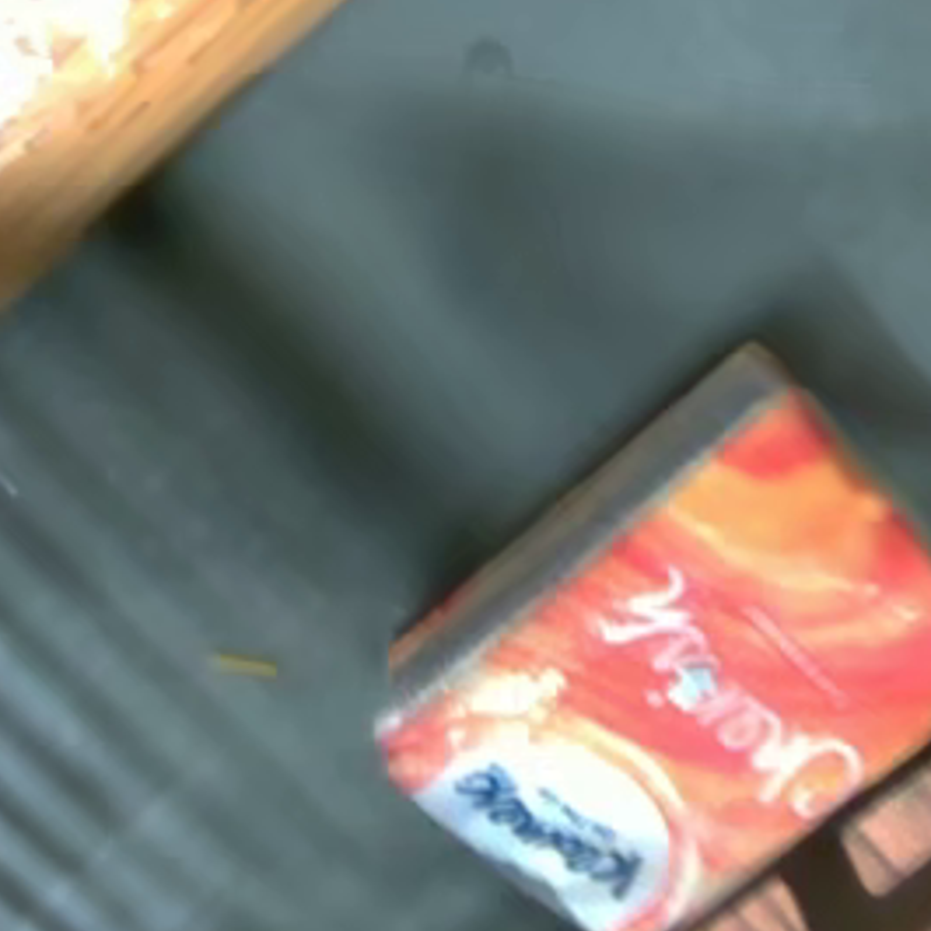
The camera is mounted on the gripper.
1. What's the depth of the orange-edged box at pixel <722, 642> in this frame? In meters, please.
Estimated at 0.149 meters.
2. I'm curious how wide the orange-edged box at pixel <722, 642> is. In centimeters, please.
I'd say 7.5 centimeters.
